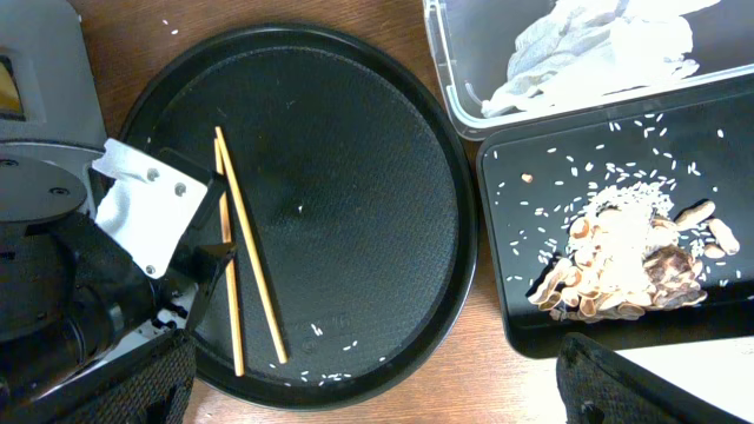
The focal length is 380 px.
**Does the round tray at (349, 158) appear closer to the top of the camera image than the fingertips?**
Yes.

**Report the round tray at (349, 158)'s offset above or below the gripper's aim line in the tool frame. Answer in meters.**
Down 0.031 meters.

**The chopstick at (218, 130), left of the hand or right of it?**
Left.

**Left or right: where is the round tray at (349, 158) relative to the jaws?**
Left.

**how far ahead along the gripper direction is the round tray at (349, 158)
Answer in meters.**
Approximately 0.268 meters.

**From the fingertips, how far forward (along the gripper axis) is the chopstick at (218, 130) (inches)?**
Approximately 11.7 inches.

